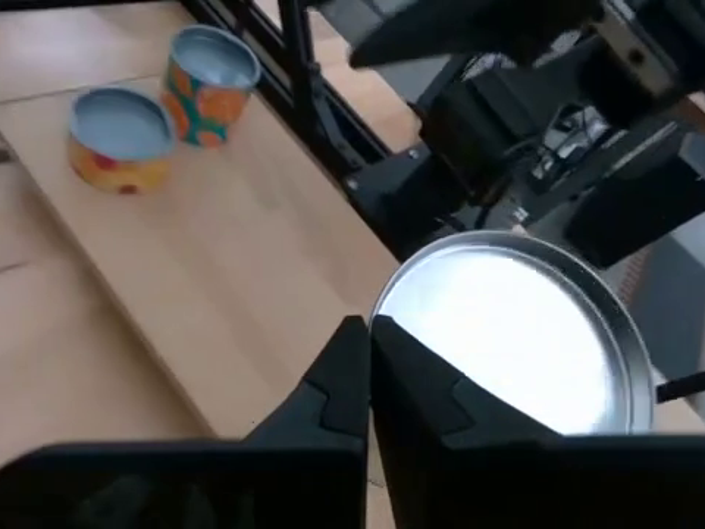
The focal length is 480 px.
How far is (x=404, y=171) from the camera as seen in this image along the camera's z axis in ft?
1.590

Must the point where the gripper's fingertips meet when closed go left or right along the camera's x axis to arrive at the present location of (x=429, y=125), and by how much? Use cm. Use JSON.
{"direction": "right", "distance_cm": 5.8}

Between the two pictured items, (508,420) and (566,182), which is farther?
(566,182)

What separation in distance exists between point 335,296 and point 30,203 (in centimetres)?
22.0

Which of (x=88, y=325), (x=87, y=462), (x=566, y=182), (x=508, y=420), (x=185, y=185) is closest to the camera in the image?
(x=87, y=462)

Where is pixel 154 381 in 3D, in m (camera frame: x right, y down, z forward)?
(-0.125, 0.074, 0.292)

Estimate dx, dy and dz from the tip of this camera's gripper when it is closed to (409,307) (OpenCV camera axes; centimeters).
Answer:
(0.9, -0.8, 0.2)

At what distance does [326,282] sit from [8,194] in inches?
8.90

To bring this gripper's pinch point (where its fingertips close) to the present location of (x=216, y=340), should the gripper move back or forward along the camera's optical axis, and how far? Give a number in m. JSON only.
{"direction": "forward", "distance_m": 0.171}

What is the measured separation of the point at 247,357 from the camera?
0.284 meters

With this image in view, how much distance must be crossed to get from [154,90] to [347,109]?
216 mm

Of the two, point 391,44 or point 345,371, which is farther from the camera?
point 391,44

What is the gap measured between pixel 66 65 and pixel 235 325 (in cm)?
28.4

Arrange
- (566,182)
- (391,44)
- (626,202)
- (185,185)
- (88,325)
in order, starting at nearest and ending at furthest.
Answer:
(391,44), (88,325), (185,185), (626,202), (566,182)

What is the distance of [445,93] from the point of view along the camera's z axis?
0.372 metres

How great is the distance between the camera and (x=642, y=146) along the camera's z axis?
213.1cm

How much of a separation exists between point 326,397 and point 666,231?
7.714ft

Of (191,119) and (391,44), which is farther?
(191,119)

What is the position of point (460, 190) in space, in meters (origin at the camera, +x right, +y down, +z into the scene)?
(0.092, -0.064, 0.412)

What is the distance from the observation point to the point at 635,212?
2041 millimetres

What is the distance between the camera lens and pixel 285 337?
0.998 feet

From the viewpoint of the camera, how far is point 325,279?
343mm

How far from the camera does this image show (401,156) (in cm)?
49.7

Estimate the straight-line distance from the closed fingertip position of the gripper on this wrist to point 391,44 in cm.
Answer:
10.0

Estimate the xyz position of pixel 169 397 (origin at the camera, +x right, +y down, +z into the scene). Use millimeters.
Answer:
(-116, 84, 292)

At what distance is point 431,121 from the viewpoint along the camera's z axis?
0.387 m

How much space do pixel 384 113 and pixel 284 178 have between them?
0.789 ft
